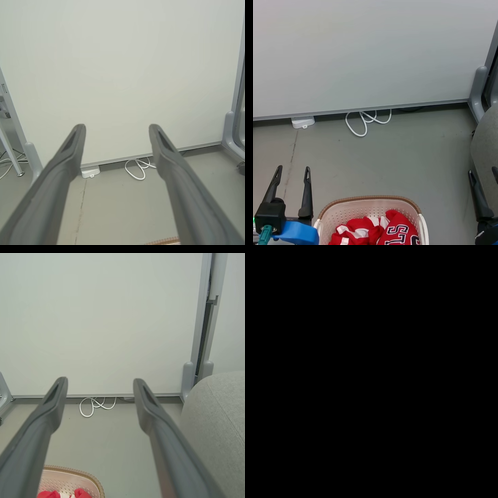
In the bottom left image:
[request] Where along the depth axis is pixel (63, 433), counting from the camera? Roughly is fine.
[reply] Approximately 731 mm.
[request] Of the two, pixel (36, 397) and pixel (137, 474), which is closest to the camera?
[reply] Pixel (137, 474).
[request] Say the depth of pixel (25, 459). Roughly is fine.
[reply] Approximately 56 mm.
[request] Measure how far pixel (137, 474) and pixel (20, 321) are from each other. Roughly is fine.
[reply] Approximately 772 mm.
